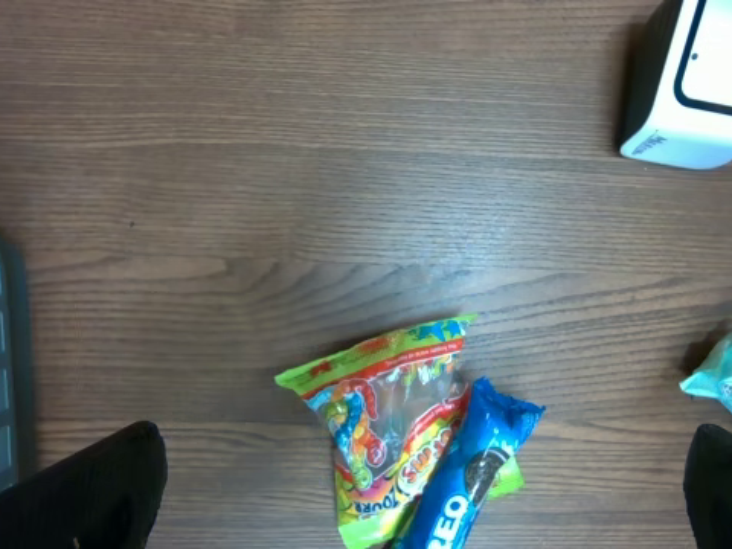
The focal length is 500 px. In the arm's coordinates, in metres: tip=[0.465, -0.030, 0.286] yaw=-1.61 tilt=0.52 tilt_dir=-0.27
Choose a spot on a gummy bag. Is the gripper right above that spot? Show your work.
Gummy bag: at (383, 389)
Spot straight below the gripper: (371, 341)
Gap right in the image ≈ 0.007 m
Gap up in the image ≈ -0.031 m
Image right, in the arm's axes = (cos(yaw), sin(yaw)) = (cos(-1.61), sin(-1.61)) = (-0.039, -0.999)
Image up, in the arm's axes = (-sin(yaw), cos(yaw)) = (0.999, -0.039)
Move = gap right · image right + gap up · image up = 0.007 · (-0.039, -0.999) + (-0.031) · (0.999, -0.039) = (-0.031, -0.006) m
Target = tip + move = (0.465, -0.030) + (-0.031, -0.006) = (0.434, -0.036) m
Distance to move = √((-0.031)² + (-0.006)²) = 0.032 m
Lined up (within 0.02 m)? 0.032 ≥ 0.02, so no
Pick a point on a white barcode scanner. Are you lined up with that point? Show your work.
White barcode scanner: at (715, 48)
Spot straight below the gripper: (371, 341)
Gap right in the image ≈ 0.232 m
Gap up in the image ≈ 0.204 m
Image right, in the arm's axes = (cos(yaw), sin(yaw)) = (cos(-1.61), sin(-1.61)) = (-0.039, -0.999)
Image up, in the arm's axes = (-sin(yaw), cos(yaw)) = (0.999, -0.039)
Move = gap right · image right + gap up · image up = 0.232 · (-0.039, -0.999) + 0.204 · (0.999, -0.039) = (0.195, -0.240) m
Target = tip + move = (0.465, -0.030) + (0.195, -0.240) = (0.660, -0.270) m
Distance to move = √(0.195² + (-0.240)²) = 0.309 m
Lined up (within 0.02 m)? 0.309 ≥ 0.02, so no
